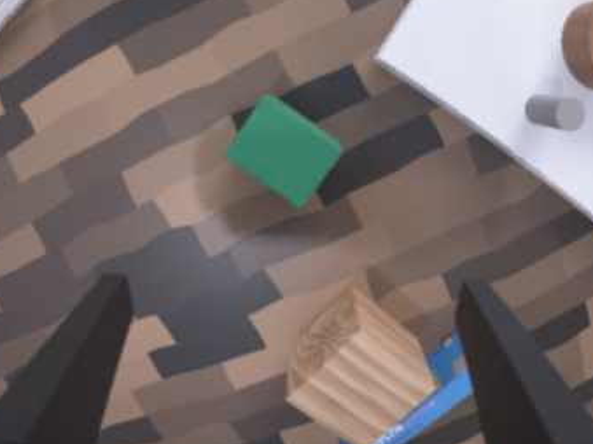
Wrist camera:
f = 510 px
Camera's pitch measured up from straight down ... 16 deg
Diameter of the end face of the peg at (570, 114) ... 1.2 centimetres
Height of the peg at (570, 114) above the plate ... 2.8 centimetres
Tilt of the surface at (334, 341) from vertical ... 1 deg
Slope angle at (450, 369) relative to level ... 89 deg
